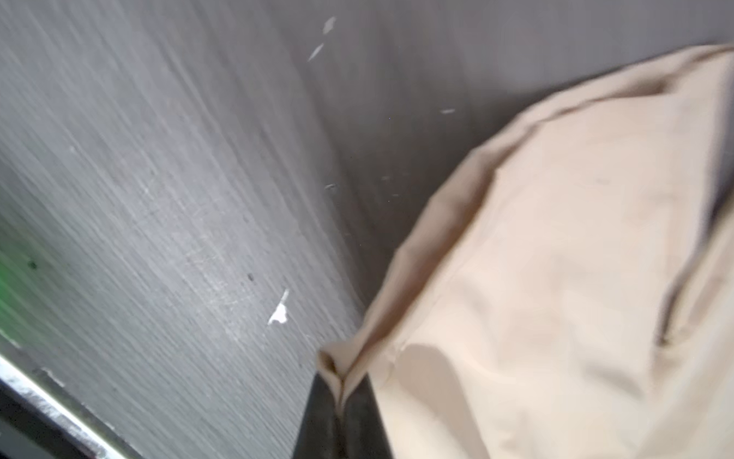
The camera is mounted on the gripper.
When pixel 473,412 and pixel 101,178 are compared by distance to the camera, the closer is pixel 101,178.
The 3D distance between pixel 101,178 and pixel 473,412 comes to 0.238 m.
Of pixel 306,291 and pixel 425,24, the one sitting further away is pixel 306,291.
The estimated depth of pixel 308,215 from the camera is 0.173 m.
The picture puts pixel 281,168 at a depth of 0.159 m.
